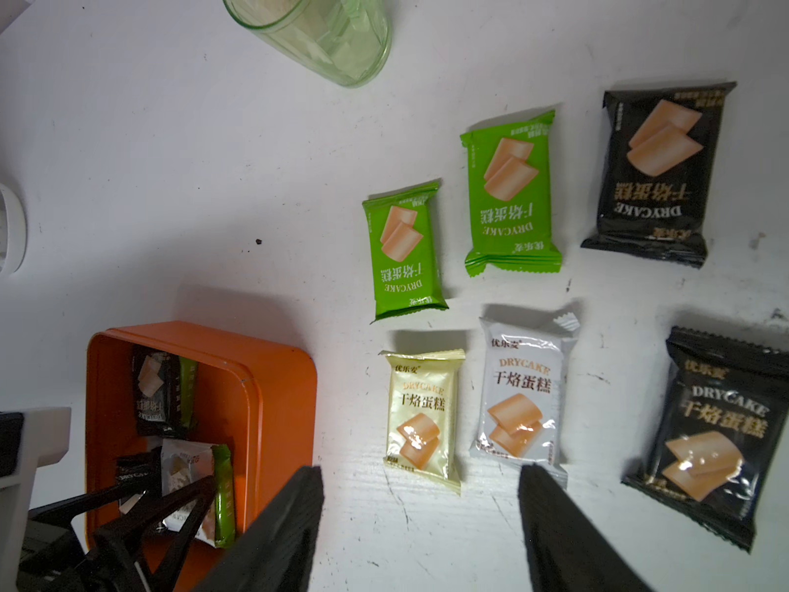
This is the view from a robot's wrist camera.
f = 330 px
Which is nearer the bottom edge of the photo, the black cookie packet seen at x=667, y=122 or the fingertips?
The fingertips.

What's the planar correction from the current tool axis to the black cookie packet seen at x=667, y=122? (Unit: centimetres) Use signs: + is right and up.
[11.7, 8.5]

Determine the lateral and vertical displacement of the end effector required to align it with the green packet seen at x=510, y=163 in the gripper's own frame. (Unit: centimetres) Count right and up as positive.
[5.1, 6.5]

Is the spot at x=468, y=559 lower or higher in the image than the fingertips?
Lower.

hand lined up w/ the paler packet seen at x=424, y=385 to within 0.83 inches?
No.

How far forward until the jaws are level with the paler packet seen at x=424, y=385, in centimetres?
9.9

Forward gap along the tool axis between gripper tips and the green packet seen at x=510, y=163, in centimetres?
13.3

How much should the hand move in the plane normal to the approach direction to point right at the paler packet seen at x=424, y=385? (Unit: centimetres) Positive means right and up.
[0.4, -5.3]

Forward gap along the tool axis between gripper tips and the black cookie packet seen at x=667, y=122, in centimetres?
11.2

